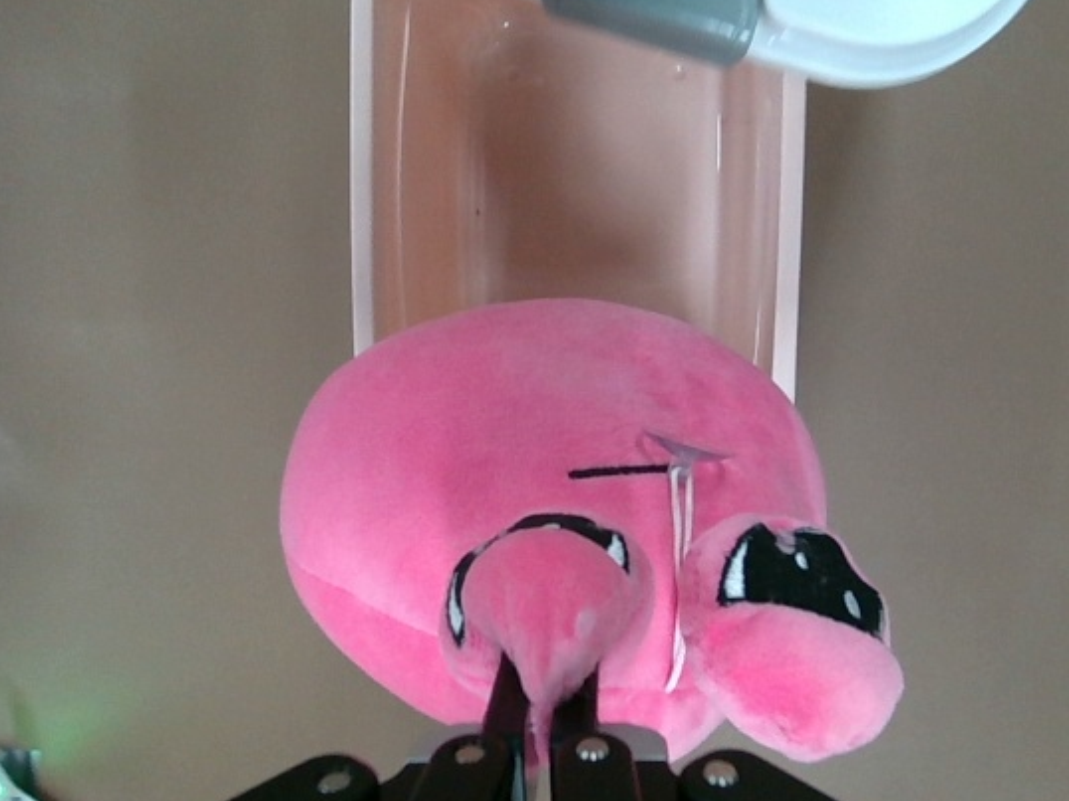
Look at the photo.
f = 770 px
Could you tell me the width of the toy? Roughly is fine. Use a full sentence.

The toy is approximately 6 inches in width.

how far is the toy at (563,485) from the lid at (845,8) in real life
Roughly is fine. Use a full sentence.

Measured in 3D, the distance from the lid at (845,8) to the toy at (563,485) is 8 inches.

